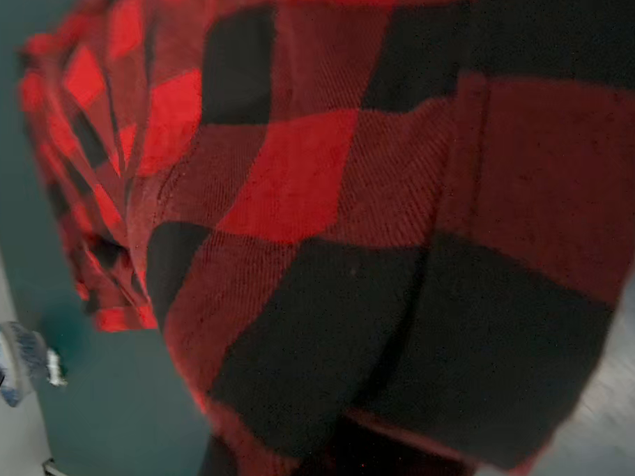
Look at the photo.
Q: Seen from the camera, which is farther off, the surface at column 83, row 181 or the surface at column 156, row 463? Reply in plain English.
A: Given the surface at column 83, row 181 and the surface at column 156, row 463, the farther one from the lens is the surface at column 156, row 463.
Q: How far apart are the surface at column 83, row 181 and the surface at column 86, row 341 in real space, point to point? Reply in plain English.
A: The straight-line distance between the surface at column 83, row 181 and the surface at column 86, row 341 is 219mm.
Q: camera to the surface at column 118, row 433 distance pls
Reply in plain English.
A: By my estimate, the surface at column 118, row 433 is 558mm from the camera.
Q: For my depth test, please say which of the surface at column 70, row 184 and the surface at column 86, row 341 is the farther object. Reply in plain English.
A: Between the surface at column 70, row 184 and the surface at column 86, row 341, the more distant from the lens is the surface at column 86, row 341.
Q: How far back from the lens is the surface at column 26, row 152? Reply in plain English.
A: In this image, the depth of the surface at column 26, row 152 is roughly 527mm.
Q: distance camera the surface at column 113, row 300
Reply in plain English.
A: By my estimate, the surface at column 113, row 300 is 469mm from the camera.
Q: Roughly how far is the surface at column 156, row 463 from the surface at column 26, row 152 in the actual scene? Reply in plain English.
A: The direct distance between the surface at column 156, row 463 and the surface at column 26, row 152 works out to 372mm.
